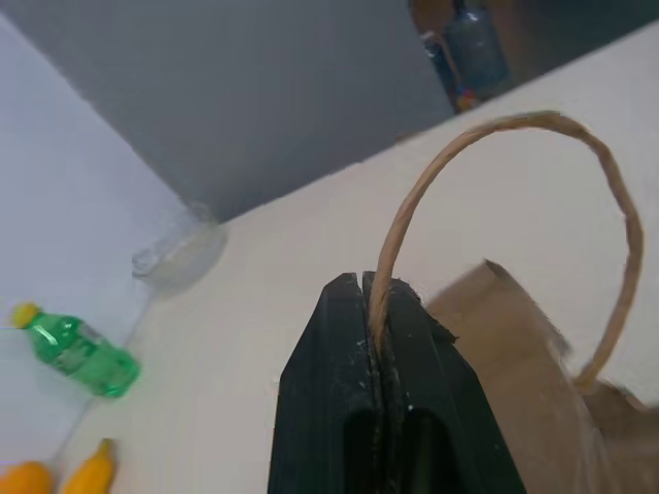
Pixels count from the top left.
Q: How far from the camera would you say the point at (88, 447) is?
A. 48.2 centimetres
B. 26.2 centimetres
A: A. 48.2 centimetres
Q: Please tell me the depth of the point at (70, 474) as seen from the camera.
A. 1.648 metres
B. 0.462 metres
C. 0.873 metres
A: B. 0.462 metres
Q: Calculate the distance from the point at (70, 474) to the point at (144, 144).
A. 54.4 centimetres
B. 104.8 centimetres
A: A. 54.4 centimetres
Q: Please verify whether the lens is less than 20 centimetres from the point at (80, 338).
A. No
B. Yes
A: A. No
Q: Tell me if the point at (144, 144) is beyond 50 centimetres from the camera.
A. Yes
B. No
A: A. Yes
